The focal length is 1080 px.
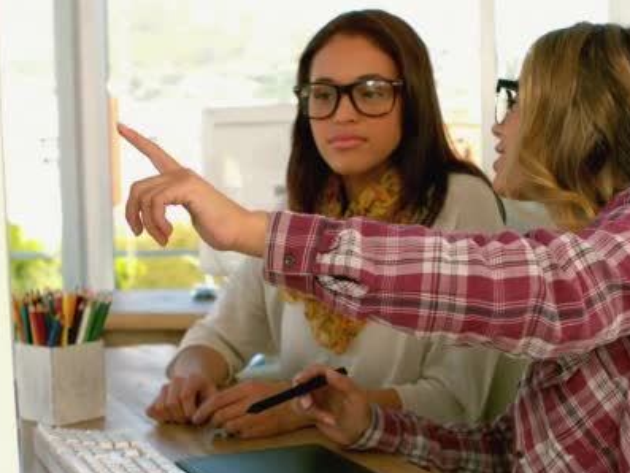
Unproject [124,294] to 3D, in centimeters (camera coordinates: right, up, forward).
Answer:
(-56, -17, 320)

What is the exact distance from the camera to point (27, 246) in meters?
4.25

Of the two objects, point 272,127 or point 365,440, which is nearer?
point 365,440

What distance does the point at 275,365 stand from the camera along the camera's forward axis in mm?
2006

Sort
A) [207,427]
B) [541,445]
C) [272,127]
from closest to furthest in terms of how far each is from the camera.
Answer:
[541,445]
[207,427]
[272,127]

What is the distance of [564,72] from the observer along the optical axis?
119 centimetres

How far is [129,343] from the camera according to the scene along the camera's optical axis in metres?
2.78

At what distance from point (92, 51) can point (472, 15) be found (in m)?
1.41

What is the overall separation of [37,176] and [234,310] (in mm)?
2429

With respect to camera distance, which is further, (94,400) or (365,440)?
(94,400)

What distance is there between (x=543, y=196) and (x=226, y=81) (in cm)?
310

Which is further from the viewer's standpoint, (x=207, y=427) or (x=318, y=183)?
(x=318, y=183)

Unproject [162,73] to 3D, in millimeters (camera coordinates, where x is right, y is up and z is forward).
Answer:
(-588, 627, 4168)

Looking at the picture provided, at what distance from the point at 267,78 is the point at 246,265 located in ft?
7.66

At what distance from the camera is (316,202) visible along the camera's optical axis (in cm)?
188

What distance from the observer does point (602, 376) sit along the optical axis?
110cm

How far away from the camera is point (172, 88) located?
4176 mm

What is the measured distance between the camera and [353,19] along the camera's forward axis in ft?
5.83

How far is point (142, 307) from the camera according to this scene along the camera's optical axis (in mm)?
2865

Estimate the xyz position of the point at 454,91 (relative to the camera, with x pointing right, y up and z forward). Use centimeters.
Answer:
(50, 52, 388)

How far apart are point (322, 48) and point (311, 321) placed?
45cm

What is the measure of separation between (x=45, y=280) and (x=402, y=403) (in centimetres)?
302

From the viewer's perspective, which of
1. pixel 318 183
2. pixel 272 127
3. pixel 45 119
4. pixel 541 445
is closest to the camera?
pixel 541 445
